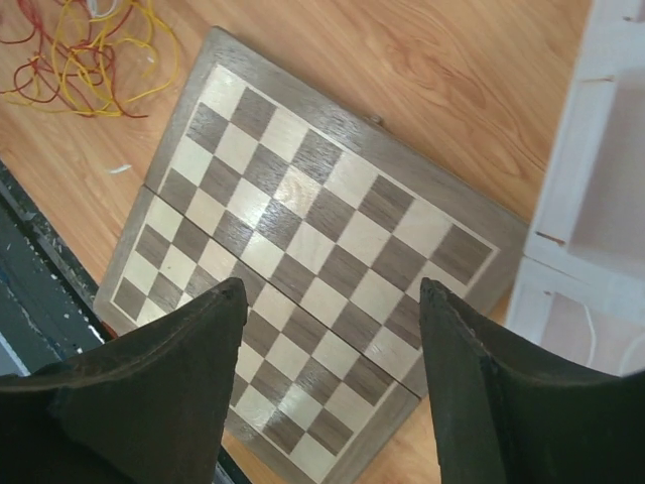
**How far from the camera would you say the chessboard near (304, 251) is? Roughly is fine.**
The z-distance from the camera to the chessboard near (304, 251) is 328 mm.

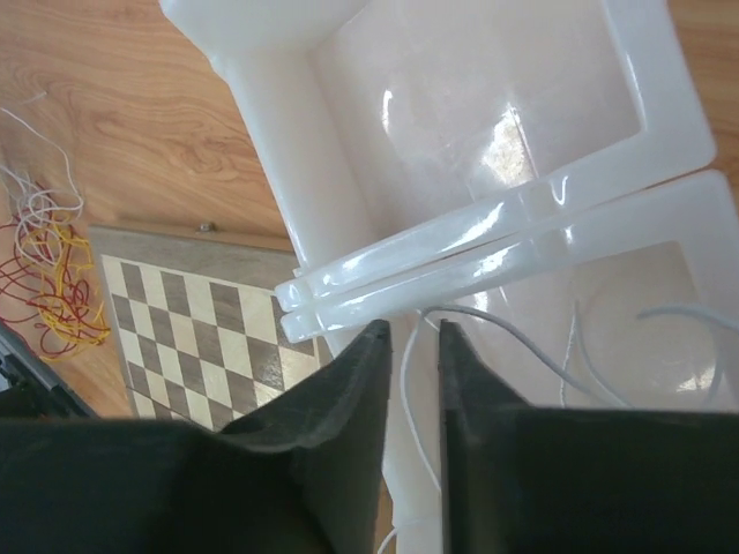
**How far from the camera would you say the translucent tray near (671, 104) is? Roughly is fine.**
The z-distance from the camera to the translucent tray near (671, 104) is 91 mm.

